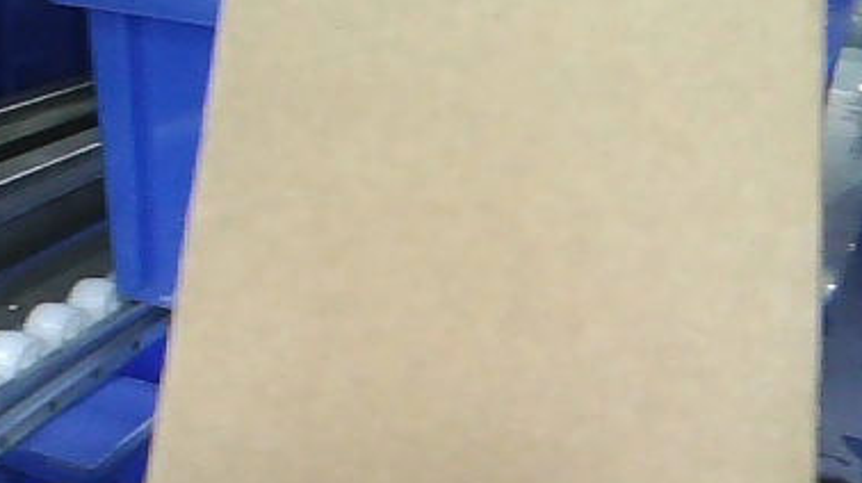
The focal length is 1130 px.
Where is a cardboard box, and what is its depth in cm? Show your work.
Position in the image: (484, 290)
Opposite edges: (180, 282), (818, 292)
Span in pixels = sqrt((818 - 180)^2 + (292 - 282)^2) = 638 px
Physical span ≈ 5.0 cm
Depth = focal length * physical span / span in pixels = 1130 * 5.0 / 638 = 8.9 cm
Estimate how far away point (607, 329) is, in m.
0.086
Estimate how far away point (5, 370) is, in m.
0.566
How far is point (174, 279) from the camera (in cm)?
63.2
